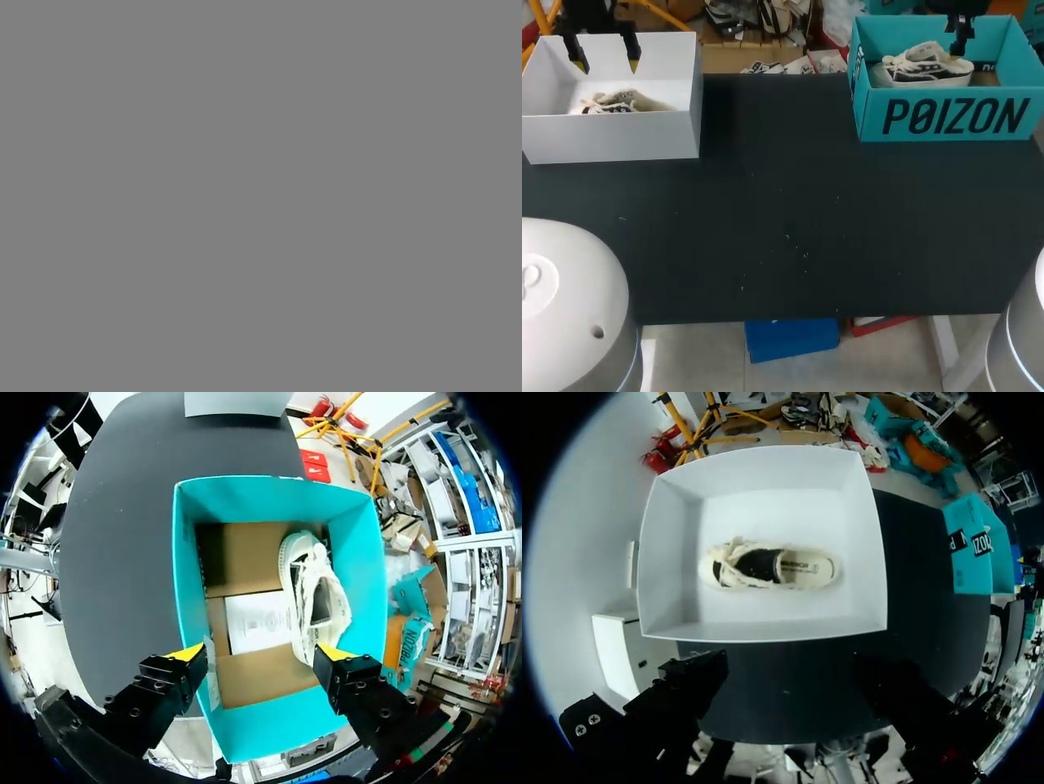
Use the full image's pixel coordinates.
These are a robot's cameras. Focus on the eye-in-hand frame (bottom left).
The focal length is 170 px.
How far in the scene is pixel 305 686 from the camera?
350mm

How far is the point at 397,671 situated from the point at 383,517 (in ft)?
4.040

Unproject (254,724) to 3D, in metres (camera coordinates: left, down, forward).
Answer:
(0.015, 0.268, 0.256)

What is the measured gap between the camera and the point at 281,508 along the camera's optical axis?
0.867ft

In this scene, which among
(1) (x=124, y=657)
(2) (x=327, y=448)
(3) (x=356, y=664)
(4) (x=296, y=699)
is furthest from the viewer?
(2) (x=327, y=448)

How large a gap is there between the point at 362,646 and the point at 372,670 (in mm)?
250

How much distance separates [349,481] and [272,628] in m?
1.720

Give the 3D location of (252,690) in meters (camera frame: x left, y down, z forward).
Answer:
(0.020, 0.222, 0.319)

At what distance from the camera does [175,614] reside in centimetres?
28.8

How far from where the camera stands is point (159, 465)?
0.269m

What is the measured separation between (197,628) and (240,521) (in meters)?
0.208

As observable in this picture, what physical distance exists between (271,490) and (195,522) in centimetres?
14.8

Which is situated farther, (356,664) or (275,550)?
(275,550)

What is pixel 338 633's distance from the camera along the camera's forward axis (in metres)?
0.277

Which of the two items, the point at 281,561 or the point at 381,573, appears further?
the point at 281,561

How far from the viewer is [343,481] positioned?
1.296 meters

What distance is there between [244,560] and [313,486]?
18.1 cm

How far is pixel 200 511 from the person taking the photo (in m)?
0.229

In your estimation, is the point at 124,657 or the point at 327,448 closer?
the point at 124,657

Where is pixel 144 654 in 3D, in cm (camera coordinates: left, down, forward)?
(23.8, 13.6, 26.8)

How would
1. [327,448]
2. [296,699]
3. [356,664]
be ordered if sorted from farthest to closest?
[327,448] > [296,699] > [356,664]

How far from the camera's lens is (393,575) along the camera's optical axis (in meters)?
1.102

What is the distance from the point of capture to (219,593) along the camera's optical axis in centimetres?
30.8
